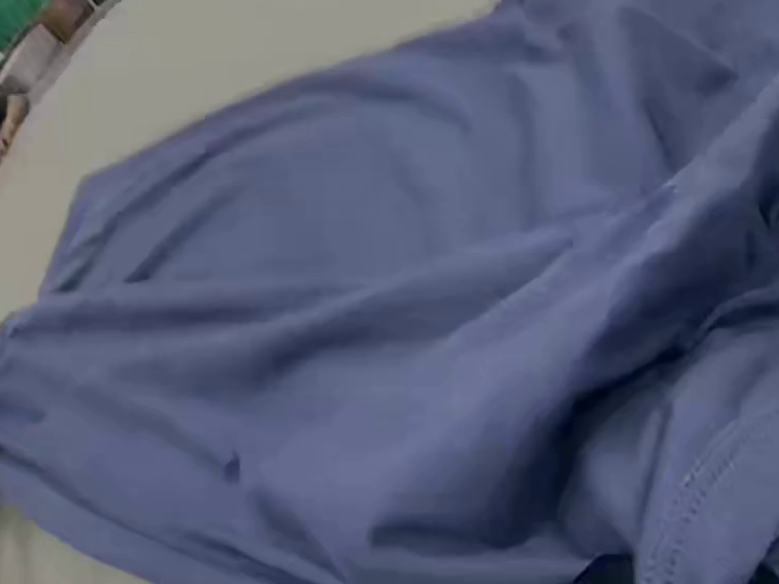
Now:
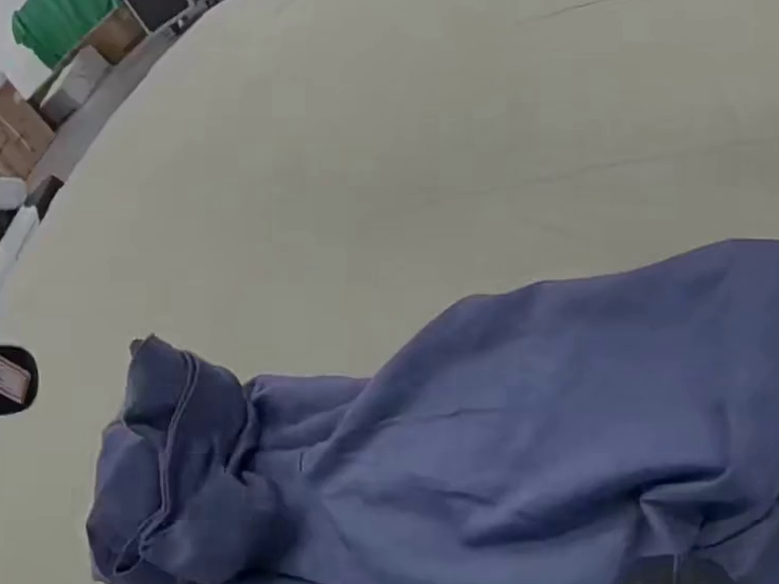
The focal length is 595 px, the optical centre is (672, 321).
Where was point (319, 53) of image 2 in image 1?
[217, 17]
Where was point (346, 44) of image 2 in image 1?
[241, 5]
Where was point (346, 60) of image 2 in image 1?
[238, 22]
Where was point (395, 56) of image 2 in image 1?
[280, 14]
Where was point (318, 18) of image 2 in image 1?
out of view
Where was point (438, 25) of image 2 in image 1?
out of view
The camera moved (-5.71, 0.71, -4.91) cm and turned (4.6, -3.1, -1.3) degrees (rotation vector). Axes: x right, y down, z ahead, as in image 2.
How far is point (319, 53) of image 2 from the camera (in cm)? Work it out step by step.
In image 1: (217, 17)
Lens distortion: too large to triangulate
Depth by eye ≈ 59.5 cm
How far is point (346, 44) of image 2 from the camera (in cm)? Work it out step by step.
In image 1: (241, 5)
Lens distortion: too large to triangulate
Depth by eye ≈ 57.9 cm
